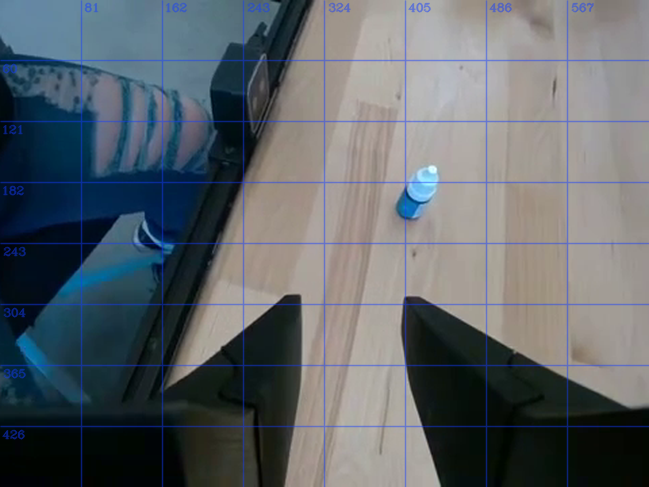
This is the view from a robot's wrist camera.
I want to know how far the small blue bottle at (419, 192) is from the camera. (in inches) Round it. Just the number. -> 11
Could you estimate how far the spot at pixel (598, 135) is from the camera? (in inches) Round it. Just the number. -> 15
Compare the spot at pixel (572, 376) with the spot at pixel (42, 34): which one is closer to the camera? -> spot at pixel (572, 376)
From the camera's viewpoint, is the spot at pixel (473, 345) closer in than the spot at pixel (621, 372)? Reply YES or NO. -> YES
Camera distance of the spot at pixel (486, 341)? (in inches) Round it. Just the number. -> 3
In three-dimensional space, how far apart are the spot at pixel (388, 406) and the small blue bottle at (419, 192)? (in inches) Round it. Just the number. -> 5
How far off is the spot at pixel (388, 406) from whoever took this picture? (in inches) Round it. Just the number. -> 10
